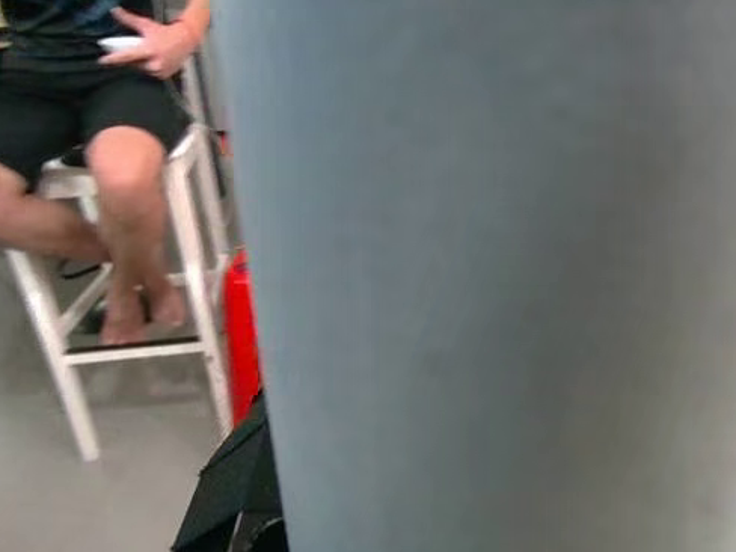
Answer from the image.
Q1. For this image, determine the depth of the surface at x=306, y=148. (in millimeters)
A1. 55 millimeters

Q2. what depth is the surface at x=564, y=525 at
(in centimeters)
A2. 6.0 centimeters

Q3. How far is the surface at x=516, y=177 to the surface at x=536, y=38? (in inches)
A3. 0.4 inches

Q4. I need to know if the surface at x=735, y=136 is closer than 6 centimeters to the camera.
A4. yes

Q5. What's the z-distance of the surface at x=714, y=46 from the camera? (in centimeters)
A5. 4.4 centimeters

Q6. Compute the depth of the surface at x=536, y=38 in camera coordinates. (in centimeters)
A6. 4.5 centimeters

